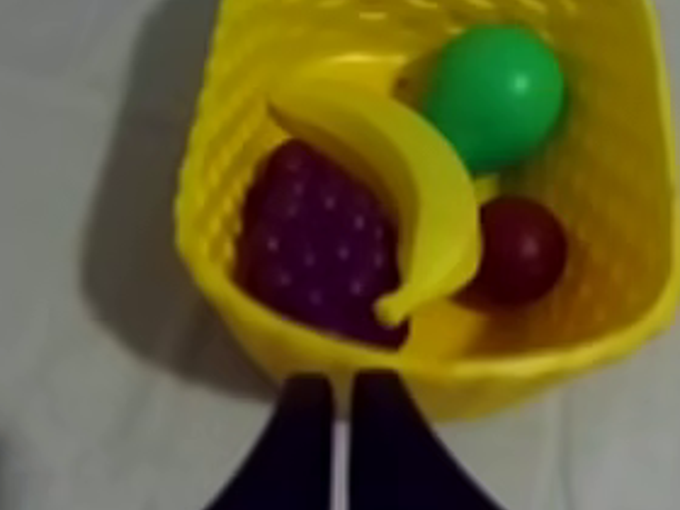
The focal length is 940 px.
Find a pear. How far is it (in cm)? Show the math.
Pixel: (494, 95)
Opposite edges: (450, 39), (544, 148)
Span in the image = √((544 − 450)² + (148 − 39)²) = 144 px
True span ≈ 7.2 cm
Distance = focal length × true span ÷ span in the image = 940 × 7.2 ÷ 144 = 47.0 cm
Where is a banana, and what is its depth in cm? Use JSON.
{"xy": [406, 197], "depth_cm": 42.4}
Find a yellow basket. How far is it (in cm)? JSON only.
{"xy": [627, 64], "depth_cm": 42.9}
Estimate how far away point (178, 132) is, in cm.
49.0
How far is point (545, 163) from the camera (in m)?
0.47
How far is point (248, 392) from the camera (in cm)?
41.4
